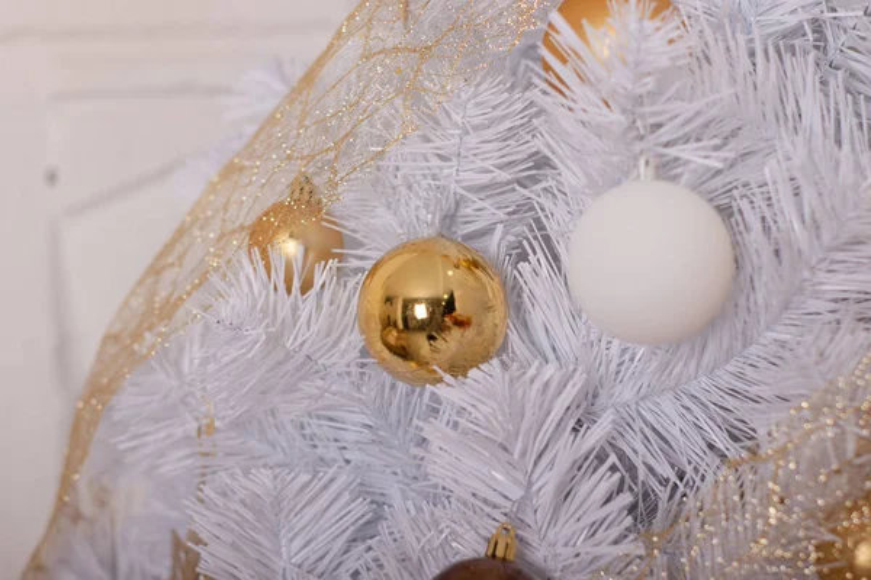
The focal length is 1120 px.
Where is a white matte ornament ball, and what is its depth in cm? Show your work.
Position in the image: (651, 263)
Edges: (578, 224), (725, 302)
Apparent size = √((725 − 578)² + (302 − 224)²) = 166 px
Actual size ≈ 6.1 cm
Distance from the camera = focal length × actual size ÷ apparent size = 1120 × 6.1 ÷ 166 = 41.2 cm
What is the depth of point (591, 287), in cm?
42.1
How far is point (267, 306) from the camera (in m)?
0.475
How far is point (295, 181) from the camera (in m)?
0.507
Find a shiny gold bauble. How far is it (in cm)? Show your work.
Position in the image: (431, 311)
Edges: (362, 332), (503, 289)
Apparent size = √((503 − 362)² + (332 − 289)²) = 147 px
Actual size ≈ 6.2 cm
Distance from the camera = focal length × actual size ÷ apparent size = 1120 × 6.2 ÷ 147 = 47.2 cm
